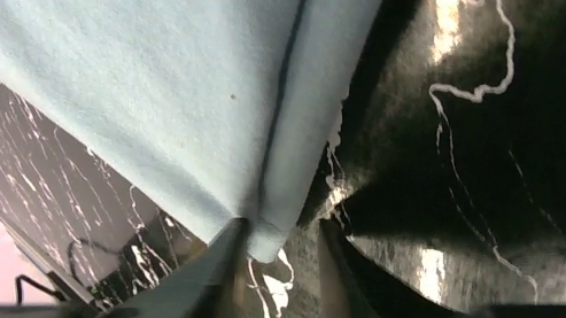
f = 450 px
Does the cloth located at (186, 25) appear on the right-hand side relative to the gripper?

no

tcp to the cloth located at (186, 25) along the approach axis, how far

2.9 cm

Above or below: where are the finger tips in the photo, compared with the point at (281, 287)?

above

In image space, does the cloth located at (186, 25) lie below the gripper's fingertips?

no

